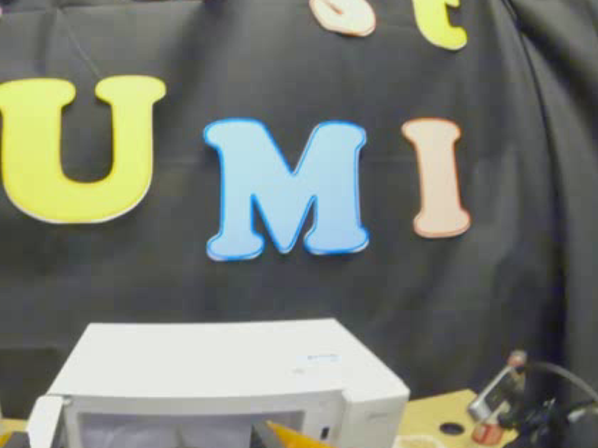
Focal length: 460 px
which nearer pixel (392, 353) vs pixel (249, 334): Pixel (249, 334).
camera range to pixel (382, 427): 20.6 inches.
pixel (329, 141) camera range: 39.2 inches.
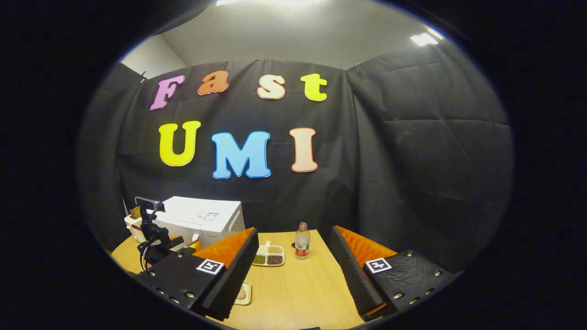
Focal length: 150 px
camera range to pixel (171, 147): 25.4 inches.
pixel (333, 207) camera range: 34.8 inches.
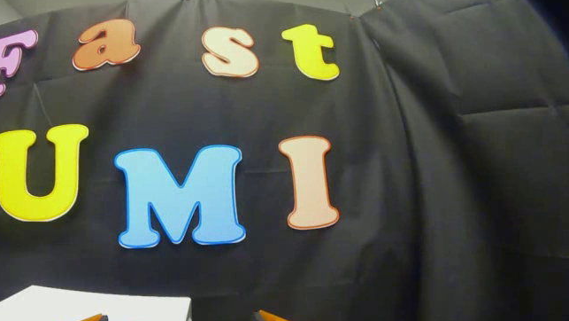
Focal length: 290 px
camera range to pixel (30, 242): 19.2 inches.
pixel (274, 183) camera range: 31.3 inches.
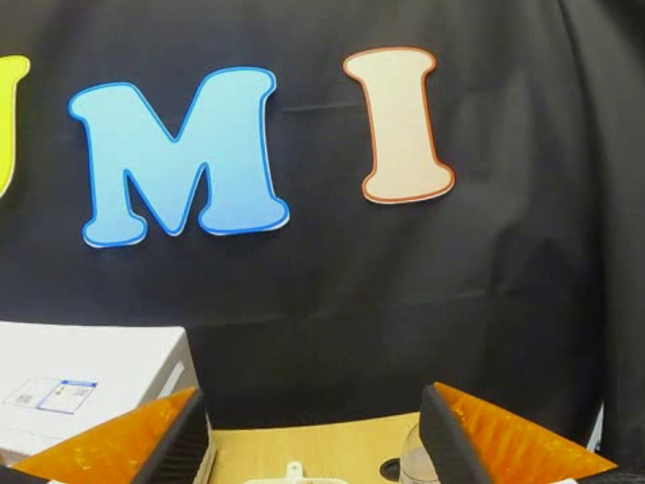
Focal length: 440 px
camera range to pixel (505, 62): 26.3 inches.
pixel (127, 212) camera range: 25.1 inches.
